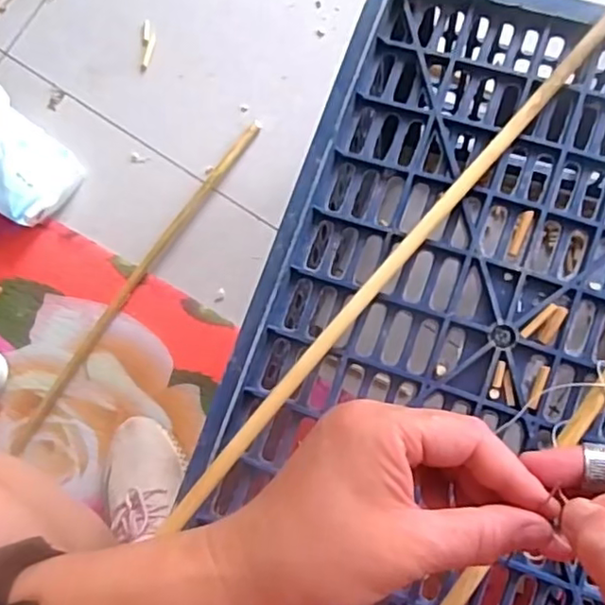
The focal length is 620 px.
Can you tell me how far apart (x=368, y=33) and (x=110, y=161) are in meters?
0.423

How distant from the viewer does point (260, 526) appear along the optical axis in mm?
219

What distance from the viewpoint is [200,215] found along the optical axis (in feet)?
2.440

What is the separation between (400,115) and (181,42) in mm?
453

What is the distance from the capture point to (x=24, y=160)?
733mm

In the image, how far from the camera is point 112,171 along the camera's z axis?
2.511ft

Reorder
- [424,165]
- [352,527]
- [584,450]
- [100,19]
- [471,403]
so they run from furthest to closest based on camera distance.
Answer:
[100,19] > [424,165] > [471,403] > [584,450] > [352,527]

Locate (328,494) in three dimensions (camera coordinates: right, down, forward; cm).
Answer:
(0.9, 6.9, 21.4)

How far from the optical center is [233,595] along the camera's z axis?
0.699 feet

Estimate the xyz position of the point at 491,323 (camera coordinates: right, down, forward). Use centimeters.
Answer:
(12.3, 1.5, 39.9)

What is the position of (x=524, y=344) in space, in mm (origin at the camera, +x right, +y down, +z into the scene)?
(143, 28, 395)

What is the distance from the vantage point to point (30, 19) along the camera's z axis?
82.5 cm

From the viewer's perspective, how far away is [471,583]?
0.356 meters

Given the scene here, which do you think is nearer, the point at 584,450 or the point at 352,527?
the point at 352,527

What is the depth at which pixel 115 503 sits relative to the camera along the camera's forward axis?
0.634 meters

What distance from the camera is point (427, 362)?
0.404 meters

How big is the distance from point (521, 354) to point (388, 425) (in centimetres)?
20.4

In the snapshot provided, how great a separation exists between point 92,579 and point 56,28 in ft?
2.572

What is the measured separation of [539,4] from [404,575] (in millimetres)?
401

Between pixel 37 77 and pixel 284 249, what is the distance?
0.548m

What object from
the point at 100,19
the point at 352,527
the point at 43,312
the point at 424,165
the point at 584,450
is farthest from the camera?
the point at 100,19

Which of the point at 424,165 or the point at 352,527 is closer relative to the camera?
the point at 352,527

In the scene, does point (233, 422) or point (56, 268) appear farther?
point (56, 268)
